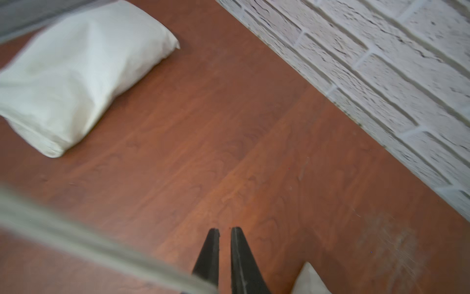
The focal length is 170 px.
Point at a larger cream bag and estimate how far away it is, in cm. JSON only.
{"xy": [85, 59], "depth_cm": 29.9}
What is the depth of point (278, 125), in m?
0.364
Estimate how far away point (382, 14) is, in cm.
28.1
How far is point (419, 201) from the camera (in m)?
0.343
